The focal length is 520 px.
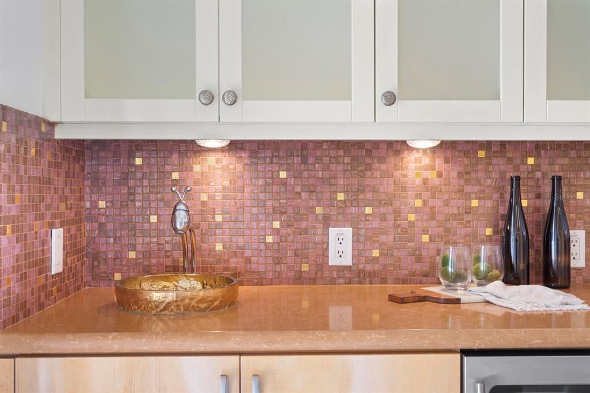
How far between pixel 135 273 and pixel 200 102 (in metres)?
0.66

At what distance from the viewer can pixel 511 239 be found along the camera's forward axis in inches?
66.8

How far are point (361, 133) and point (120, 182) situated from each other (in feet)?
2.69

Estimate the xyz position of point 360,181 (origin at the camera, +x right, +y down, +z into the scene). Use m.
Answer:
(0.22, -0.05, 1.76)

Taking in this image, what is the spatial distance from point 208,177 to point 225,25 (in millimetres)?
519

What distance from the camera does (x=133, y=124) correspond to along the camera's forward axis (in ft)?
4.77

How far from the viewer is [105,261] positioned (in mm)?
1742

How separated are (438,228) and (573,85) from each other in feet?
1.95

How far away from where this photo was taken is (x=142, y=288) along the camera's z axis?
154 centimetres

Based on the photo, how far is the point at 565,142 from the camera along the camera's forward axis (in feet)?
5.86

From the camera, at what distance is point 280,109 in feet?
4.70

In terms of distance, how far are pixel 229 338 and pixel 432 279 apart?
33.9 inches

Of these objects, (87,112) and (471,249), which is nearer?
(87,112)

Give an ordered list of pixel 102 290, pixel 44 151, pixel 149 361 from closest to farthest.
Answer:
1. pixel 149 361
2. pixel 44 151
3. pixel 102 290

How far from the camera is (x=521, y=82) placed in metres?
1.45

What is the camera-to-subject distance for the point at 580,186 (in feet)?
5.84

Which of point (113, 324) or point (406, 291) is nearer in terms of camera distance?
point (113, 324)

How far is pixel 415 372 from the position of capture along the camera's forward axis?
1170mm

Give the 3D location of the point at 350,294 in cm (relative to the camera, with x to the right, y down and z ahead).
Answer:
(17, 30, 160)

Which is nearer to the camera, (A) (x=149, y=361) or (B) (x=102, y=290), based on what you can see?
(A) (x=149, y=361)

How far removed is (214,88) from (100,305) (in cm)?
68

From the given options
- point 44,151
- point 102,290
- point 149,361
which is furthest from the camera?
point 102,290

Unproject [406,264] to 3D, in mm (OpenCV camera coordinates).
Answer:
(375, 230, 1763)
